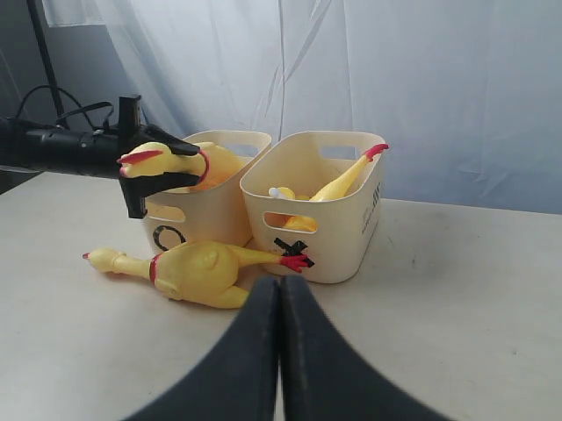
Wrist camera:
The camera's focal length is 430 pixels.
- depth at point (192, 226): 63 cm
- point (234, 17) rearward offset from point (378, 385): 89 cm
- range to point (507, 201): 85 cm
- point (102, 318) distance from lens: 62 cm
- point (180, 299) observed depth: 63 cm
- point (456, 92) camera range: 80 cm
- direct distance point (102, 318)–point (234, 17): 68 cm
